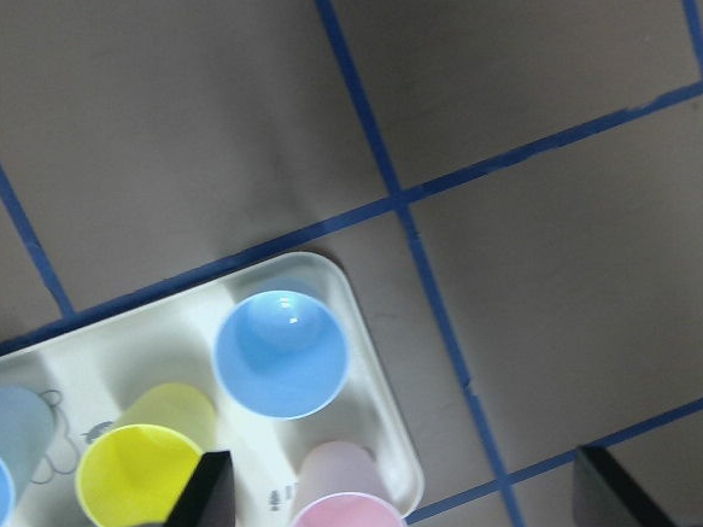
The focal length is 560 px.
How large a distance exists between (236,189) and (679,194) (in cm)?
31.8

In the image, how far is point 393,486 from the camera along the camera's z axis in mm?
423

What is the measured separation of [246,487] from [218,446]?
38mm

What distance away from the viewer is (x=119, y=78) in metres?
0.356

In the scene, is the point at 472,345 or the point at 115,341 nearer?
the point at 115,341

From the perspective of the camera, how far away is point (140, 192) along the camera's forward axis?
370mm

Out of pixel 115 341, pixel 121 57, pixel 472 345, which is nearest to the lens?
pixel 121 57

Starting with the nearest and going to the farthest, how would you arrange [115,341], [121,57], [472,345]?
[121,57], [115,341], [472,345]

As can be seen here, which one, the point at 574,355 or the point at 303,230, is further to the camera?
the point at 574,355

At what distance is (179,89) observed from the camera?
360 mm

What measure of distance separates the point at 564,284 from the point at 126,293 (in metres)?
0.312

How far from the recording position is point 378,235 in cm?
39.1

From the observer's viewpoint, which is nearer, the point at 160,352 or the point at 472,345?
the point at 160,352

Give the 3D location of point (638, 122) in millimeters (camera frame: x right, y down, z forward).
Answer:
(203, -100, 393)

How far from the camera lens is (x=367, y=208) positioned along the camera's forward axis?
387mm

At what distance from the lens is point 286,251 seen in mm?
386

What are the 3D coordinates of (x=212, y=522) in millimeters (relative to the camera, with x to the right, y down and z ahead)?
(-31, 58, 126)

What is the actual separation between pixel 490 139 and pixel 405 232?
86 mm

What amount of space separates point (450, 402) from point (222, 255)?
200 millimetres

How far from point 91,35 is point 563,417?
1.403 feet

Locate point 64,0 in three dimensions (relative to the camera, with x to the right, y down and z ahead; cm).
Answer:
(-17.7, -16.2, 34.4)

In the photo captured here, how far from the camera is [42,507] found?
40.1 centimetres

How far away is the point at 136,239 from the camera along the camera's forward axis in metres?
0.375
